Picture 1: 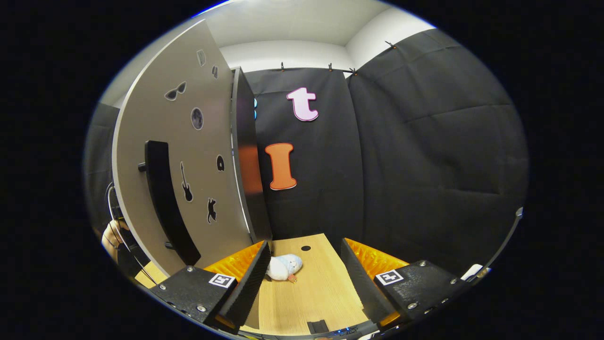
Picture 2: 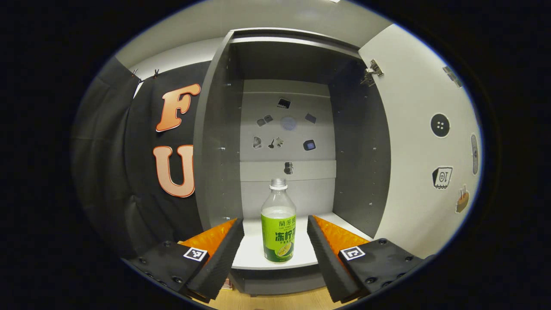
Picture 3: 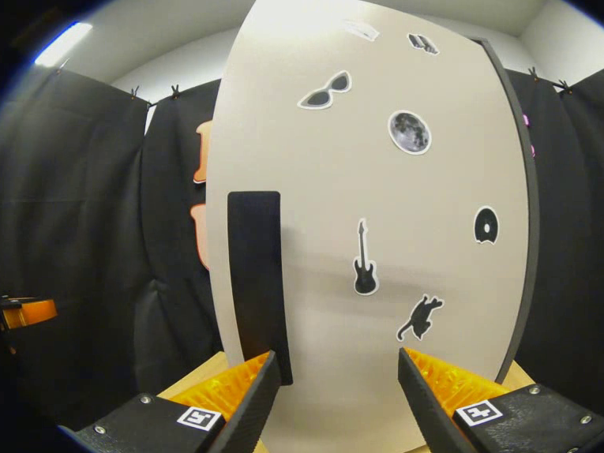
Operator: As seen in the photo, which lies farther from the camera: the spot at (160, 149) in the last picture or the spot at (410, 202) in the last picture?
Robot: the spot at (160, 149) in the last picture
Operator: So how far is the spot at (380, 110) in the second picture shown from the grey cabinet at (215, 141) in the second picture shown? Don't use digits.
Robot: thirty-seven centimetres
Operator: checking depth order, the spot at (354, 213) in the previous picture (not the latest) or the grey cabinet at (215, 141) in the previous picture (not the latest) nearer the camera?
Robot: the grey cabinet at (215, 141) in the previous picture (not the latest)
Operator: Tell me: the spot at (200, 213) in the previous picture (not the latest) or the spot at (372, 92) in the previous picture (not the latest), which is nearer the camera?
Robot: the spot at (200, 213) in the previous picture (not the latest)
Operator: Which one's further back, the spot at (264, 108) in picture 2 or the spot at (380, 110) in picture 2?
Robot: the spot at (264, 108) in picture 2
